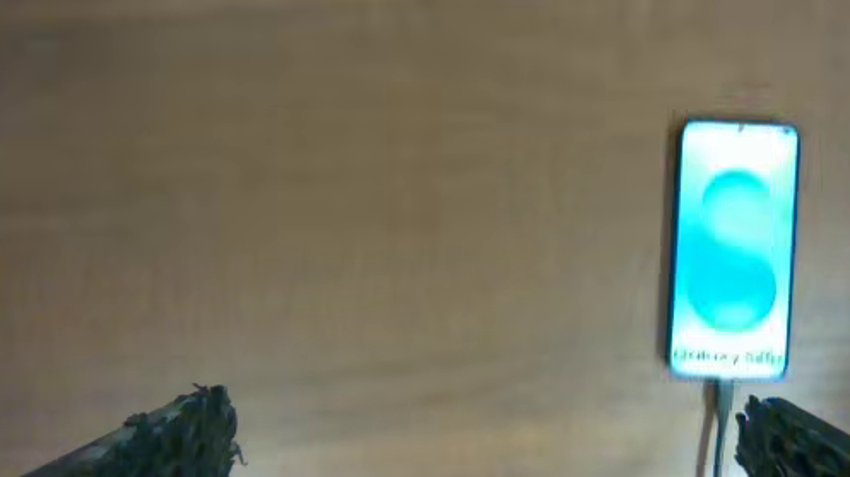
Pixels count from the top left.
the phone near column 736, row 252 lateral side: right
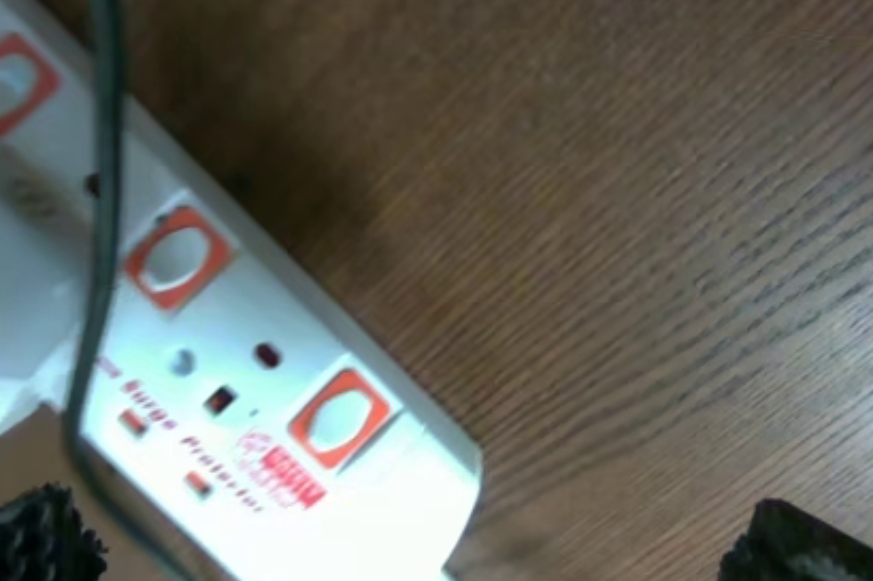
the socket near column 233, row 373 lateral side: left
